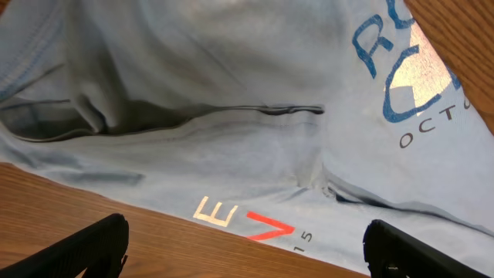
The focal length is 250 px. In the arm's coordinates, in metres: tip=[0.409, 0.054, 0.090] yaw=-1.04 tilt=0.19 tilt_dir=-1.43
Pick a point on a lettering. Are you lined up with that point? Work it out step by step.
Lettering: pixel (284, 229)
Where the gripper would land: (223, 119)
Offset right in the picture ≈ 0.056 m
Offset up in the picture ≈ -0.127 m
Picture right, in the arm's axes = (cos(yaw), sin(yaw)) = (cos(-1.04), sin(-1.04)) = (0.506, -0.862)
Picture up, in the arm's axes = (-sin(yaw), cos(yaw)) = (0.862, 0.506)
Move = offset right * picture right + offset up * picture up = 0.056 * (0.506, -0.862) + (-0.127) * (0.862, 0.506) = (-0.081, -0.113) m
Target = tip + move = (0.409, 0.054) + (-0.081, -0.113) = (0.328, -0.059) m
Distance to move = sqrt((-0.081)^2 + (-0.113)^2) = 0.139 m
Lined up (within 0.02 m)? 0.139 >= 0.02, so no
